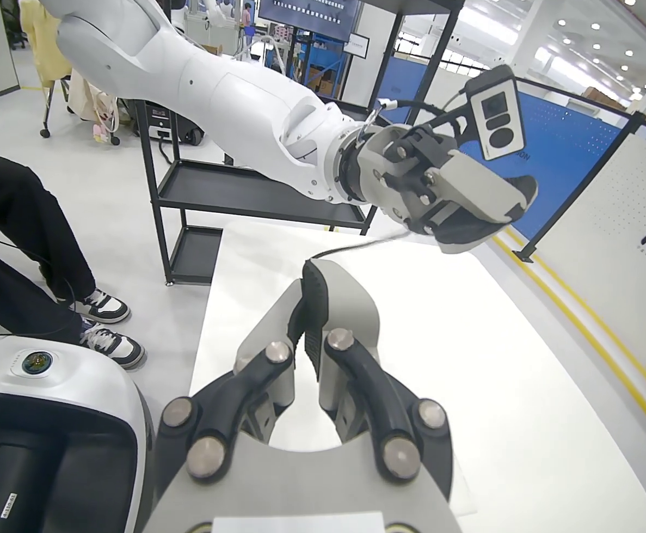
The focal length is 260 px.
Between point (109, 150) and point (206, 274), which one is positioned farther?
point (109, 150)

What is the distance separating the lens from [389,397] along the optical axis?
0.07 metres

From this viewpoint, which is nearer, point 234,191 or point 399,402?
point 399,402

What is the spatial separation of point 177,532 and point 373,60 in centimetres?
355.2

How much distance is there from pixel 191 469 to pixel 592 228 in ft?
5.98

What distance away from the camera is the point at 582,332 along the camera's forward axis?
4.141 ft

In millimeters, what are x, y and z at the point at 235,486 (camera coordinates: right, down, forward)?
(-18, 46, 55)

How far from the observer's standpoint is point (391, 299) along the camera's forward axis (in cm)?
45.0

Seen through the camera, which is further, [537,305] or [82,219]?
[537,305]

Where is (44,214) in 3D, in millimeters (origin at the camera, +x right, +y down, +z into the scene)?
(-648, -120, 564)

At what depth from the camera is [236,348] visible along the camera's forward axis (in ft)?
1.05

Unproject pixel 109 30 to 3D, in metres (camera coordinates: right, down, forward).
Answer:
(-0.237, -0.261, 0.254)

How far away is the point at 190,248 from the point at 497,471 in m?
1.03

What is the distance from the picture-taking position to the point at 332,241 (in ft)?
1.72

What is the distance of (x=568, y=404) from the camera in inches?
15.17

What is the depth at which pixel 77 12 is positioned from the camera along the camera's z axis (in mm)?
233

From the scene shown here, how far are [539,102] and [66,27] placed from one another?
1.96 m

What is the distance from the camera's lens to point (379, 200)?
0.22m

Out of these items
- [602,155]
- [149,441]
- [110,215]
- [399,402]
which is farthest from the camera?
[602,155]

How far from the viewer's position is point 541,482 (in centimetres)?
29.8

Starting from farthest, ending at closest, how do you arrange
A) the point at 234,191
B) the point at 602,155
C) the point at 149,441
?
the point at 602,155
the point at 234,191
the point at 149,441

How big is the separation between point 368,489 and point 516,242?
6.187 ft

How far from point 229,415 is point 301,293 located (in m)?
0.05
